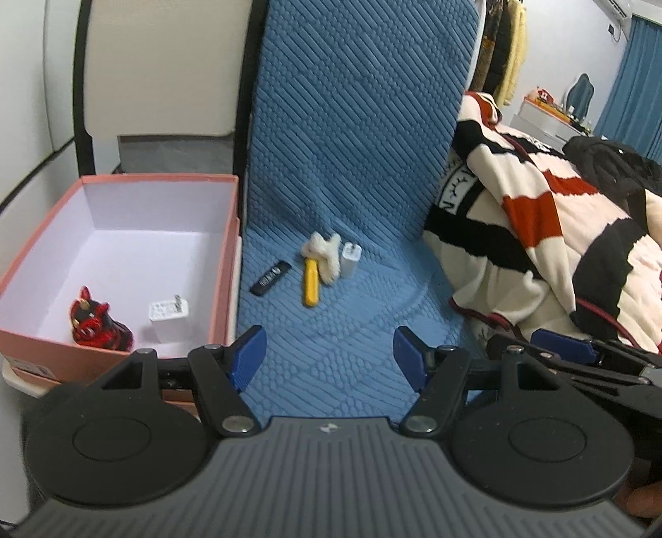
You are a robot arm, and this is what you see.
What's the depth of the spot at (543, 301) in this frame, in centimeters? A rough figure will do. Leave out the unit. 36
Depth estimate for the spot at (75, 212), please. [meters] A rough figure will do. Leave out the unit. 0.41
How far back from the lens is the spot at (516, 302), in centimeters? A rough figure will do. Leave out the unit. 38
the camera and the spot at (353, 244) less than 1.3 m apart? Yes
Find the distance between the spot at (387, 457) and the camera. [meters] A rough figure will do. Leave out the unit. 0.05
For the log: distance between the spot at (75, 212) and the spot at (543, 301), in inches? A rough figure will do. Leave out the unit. 30
